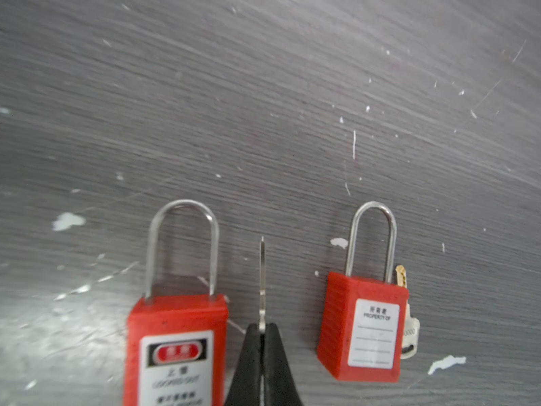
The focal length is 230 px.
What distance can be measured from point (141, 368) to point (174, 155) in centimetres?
8.6

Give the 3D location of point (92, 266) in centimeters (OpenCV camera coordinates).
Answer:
(-7.9, 2.6, 9.7)

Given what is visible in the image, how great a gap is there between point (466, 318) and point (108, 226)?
230 millimetres

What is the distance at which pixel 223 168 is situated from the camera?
4.63 inches

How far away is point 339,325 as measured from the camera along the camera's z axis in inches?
4.50

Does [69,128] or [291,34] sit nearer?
[69,128]

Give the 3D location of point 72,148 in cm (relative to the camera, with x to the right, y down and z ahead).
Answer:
(-8.8, -2.3, 9.7)

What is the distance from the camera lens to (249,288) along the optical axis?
0.388 ft

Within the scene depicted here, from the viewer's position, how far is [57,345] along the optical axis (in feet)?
0.302

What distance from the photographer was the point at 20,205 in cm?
9.1

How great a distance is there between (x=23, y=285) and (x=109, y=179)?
2.05 inches

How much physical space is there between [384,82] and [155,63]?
0.138 m

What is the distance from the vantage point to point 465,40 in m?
0.180

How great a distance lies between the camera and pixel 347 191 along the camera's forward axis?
140 millimetres

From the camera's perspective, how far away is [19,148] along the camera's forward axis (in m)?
0.092

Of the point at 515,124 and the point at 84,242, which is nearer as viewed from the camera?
the point at 84,242
